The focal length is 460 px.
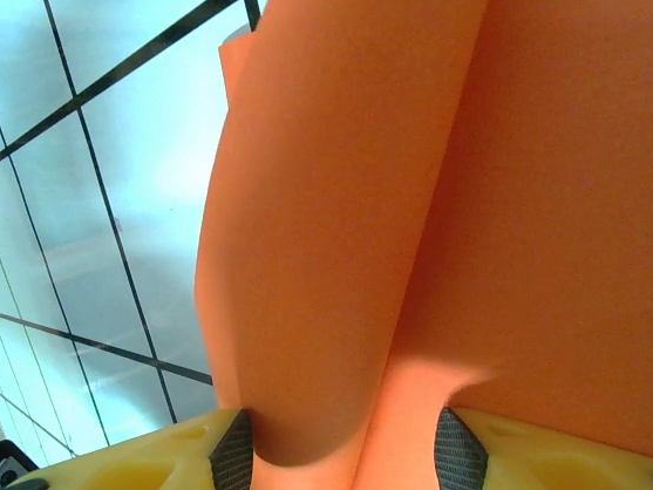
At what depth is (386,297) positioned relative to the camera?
84 mm

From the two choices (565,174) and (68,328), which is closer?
(565,174)

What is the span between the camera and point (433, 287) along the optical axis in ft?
0.275

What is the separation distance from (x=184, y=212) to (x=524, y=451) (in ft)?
0.349

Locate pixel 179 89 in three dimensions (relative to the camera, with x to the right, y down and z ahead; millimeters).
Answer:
(-38, -40, 121)

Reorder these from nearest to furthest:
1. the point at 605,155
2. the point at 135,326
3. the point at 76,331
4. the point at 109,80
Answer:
the point at 605,155, the point at 109,80, the point at 135,326, the point at 76,331

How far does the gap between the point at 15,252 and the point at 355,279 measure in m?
0.274

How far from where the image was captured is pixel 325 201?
7.7 centimetres

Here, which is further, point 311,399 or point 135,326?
point 135,326

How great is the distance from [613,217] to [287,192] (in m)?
0.049

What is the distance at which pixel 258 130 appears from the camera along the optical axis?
0.265ft

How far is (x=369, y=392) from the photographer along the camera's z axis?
0.305 ft

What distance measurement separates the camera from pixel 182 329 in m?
0.158

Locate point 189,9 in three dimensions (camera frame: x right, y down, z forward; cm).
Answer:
(-3.2, -5.5, 11.0)

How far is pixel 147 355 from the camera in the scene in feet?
0.608

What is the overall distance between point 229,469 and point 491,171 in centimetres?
6.8

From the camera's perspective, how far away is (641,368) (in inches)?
2.51

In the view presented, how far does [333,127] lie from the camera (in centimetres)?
7.3

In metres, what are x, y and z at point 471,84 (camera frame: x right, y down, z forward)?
(0.022, -0.024, 0.070)

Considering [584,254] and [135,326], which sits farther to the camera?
[135,326]

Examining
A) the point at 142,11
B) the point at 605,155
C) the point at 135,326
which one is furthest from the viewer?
the point at 135,326

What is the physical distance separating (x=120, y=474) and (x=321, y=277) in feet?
0.146

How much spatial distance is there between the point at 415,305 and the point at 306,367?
2.4 centimetres
